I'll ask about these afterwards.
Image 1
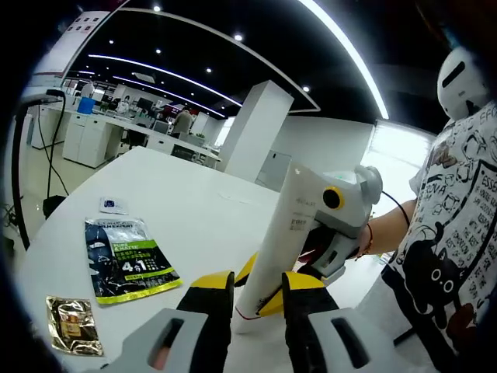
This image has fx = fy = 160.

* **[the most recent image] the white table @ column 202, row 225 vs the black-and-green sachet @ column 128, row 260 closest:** the black-and-green sachet
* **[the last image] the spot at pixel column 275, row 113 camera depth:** 9.2 feet
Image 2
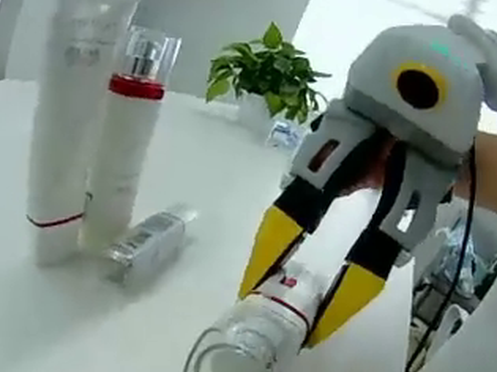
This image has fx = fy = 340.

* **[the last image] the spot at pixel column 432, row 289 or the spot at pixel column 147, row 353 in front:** the spot at pixel column 147, row 353
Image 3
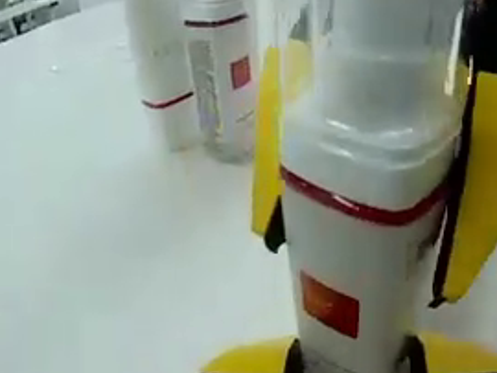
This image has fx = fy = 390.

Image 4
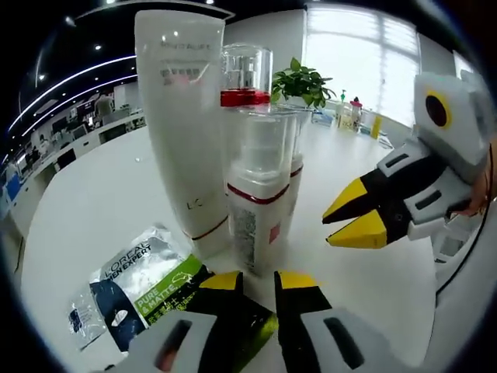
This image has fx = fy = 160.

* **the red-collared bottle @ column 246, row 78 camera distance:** 0.3 feet
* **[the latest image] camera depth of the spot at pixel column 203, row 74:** 0.2 feet
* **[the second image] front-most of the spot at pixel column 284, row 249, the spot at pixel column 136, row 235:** the spot at pixel column 284, row 249
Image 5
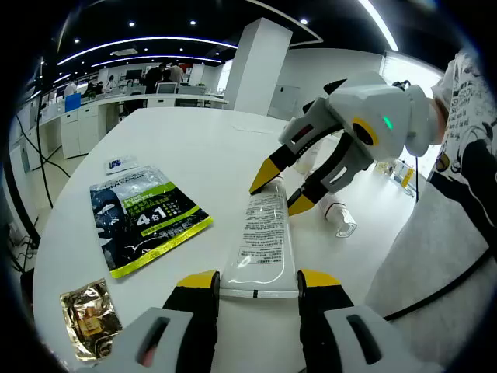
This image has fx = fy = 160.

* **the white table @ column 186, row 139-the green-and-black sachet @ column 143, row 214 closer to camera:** the green-and-black sachet
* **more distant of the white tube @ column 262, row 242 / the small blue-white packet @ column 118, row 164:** the small blue-white packet
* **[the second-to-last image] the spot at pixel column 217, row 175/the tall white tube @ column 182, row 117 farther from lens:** the spot at pixel column 217, row 175
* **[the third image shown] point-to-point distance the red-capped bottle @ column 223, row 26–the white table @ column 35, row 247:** 0.5 feet
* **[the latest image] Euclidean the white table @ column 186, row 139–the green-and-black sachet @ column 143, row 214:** 0.9 feet
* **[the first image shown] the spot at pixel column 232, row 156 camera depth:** 9.2 feet
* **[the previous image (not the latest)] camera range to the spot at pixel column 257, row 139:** 0.2 feet
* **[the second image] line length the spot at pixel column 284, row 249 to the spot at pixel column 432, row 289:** 5.7 feet
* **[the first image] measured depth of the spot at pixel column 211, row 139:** 17.1 feet
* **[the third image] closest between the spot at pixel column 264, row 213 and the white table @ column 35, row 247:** the spot at pixel column 264, row 213
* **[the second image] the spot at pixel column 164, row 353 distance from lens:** 0.6 feet
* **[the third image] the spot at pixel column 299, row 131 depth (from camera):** 0.2 feet
